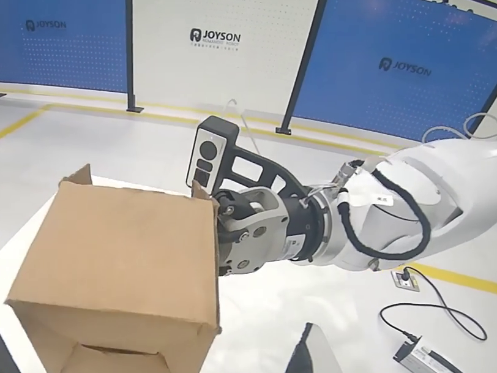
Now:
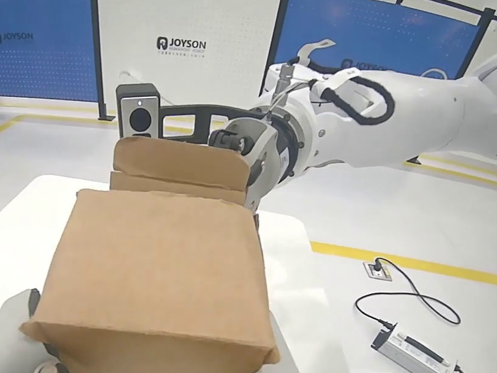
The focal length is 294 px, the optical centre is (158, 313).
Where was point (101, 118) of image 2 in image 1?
[130, 109]
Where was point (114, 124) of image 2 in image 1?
[141, 116]
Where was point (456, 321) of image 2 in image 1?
[483, 338]
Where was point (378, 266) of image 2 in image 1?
[406, 276]
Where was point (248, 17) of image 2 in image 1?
[286, 11]
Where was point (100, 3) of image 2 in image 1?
out of view
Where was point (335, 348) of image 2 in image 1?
[362, 366]
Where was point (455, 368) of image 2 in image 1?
out of view
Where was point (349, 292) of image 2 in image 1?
[375, 302]
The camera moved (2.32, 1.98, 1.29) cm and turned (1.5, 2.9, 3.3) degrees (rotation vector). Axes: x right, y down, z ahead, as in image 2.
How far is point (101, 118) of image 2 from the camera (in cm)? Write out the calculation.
Match in image 1: (130, 109)
Lens distortion: too large to triangulate
Depth by eye ≈ 281.6 cm
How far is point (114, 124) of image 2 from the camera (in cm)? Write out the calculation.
Match in image 1: (141, 116)
Lens distortion: small
With the camera's turn undone = (141, 116) rotated by (-1.5, -2.9, -3.3) degrees = (115, 128)
Disparity in y = 128 - 124 = 4 px, too small to triangulate
Depth by eye ≈ 274.0 cm
